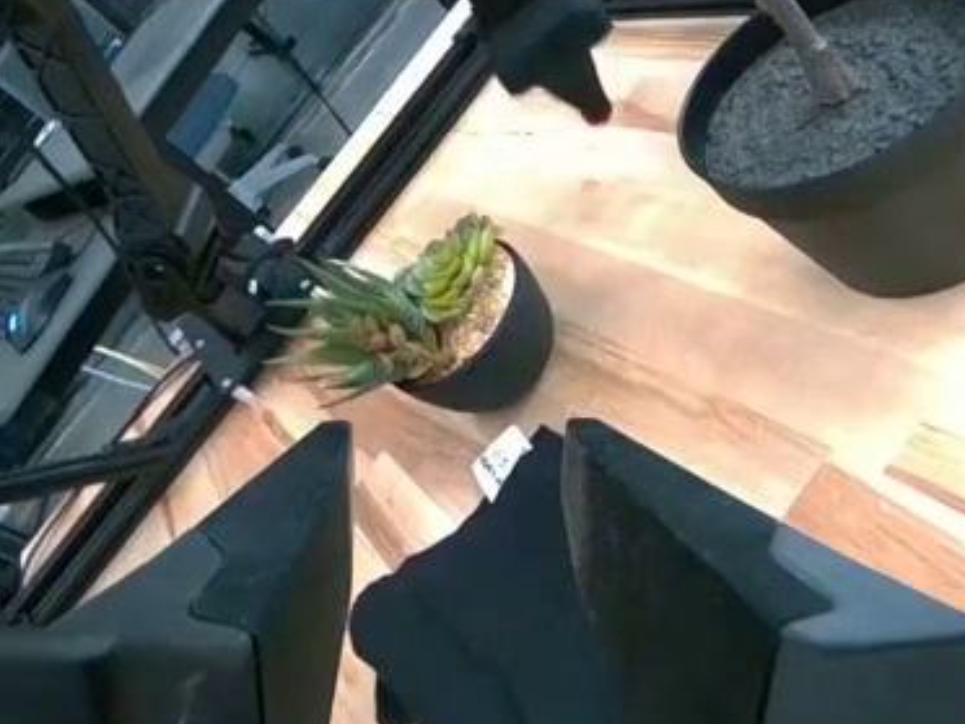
Prompt: How far should you strafe to line up with the black cloth at (473, 642)?
(a) right by 3 cm
(b) left by 3 cm
Response: (a) right by 3 cm

Prompt: How far is the small succulent at (444, 273) from where the picture was taken?
(a) 10 cm
(b) 101 cm
(c) 47 cm
(d) 22 cm
Response: (c) 47 cm

Prompt: How much does the wrist need to advance for the fingertips to be even with the black cloth at (473, 642)?
(a) 21 cm
(b) 42 cm
Response: (a) 21 cm

